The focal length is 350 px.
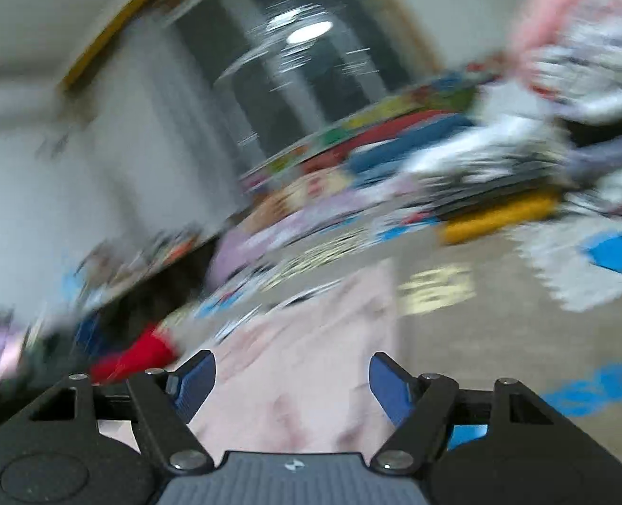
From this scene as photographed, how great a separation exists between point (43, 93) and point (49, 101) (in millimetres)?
89

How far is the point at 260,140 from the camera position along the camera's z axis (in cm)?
183.2

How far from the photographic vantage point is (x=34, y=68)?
171.7cm

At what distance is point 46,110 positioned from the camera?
6.151 feet

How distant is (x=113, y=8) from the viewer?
1.594 meters

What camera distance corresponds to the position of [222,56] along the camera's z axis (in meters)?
1.716

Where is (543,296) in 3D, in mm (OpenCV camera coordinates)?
(146, 25, 185)

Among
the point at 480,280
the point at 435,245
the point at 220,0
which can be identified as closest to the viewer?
the point at 480,280

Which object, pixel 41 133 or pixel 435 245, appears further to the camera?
pixel 41 133

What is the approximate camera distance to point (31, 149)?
1706mm

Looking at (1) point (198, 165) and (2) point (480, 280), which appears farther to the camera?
(1) point (198, 165)

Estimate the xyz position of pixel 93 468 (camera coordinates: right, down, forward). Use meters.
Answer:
(-0.036, 0.035, 0.042)

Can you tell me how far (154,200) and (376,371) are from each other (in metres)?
2.236

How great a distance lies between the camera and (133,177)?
2.062 m

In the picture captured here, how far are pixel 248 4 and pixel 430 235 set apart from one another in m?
1.874

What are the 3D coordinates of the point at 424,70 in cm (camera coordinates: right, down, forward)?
(55.9, -89.5, 150.3)

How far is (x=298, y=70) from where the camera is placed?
1.671 m

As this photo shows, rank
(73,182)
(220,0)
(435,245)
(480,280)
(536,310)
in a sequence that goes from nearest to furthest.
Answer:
1. (536,310)
2. (480,280)
3. (435,245)
4. (220,0)
5. (73,182)

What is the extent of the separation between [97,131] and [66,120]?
382 millimetres

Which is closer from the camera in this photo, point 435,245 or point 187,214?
point 435,245

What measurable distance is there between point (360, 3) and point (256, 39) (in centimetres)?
59.2

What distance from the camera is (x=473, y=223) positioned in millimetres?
306

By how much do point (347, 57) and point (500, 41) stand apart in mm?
800
